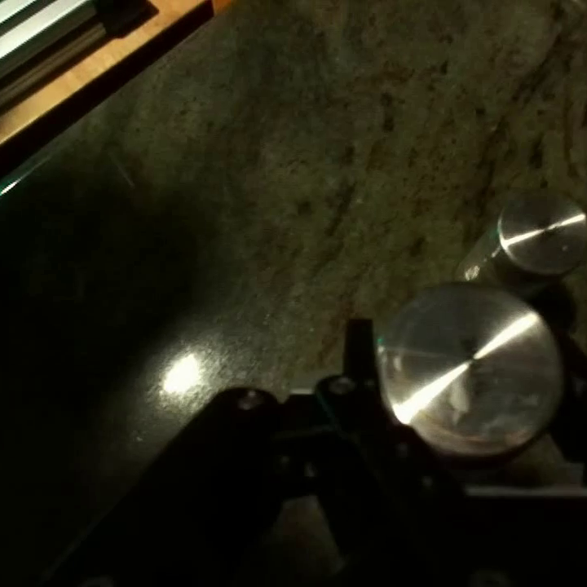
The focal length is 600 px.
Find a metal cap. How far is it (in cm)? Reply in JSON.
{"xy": [472, 373], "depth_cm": 14.0}
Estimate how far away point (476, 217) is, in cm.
37.5
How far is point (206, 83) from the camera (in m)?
0.388
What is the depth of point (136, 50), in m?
0.444
